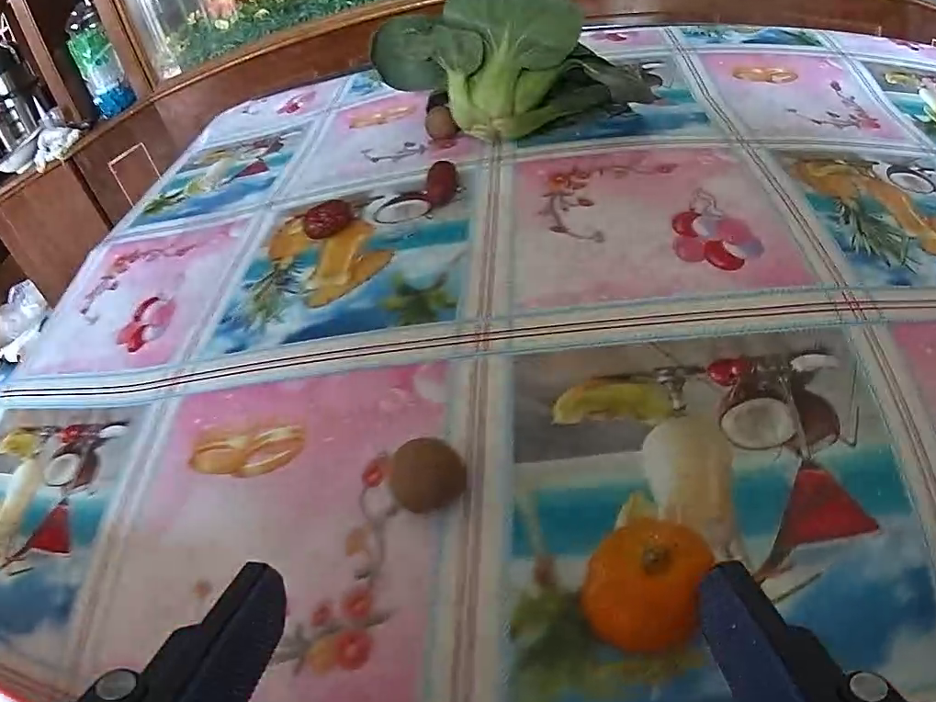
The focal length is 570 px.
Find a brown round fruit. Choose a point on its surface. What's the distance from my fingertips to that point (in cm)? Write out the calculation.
Where the fingertips would meet: at (488, 565), depth ~ 13.1 cm
Brown round fruit: at (427, 472), depth ~ 15.7 cm
Forward = object depth - fingertip depth = 15.7 - 13.1 = 2.6 cm
Right of the fingertips ~ -1.7 cm
Down from the fingertips ~ -1.9 cm
Distance = sqrt(forward**2 + right**2 + down**2) = sqrt(2.6**2 + (-1.7)**2 + (-1.9)**2) = 3.6 cm
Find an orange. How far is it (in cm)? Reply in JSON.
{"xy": [646, 572], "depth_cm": 12.2}
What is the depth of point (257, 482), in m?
0.19
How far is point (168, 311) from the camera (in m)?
0.27
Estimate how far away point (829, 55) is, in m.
0.33
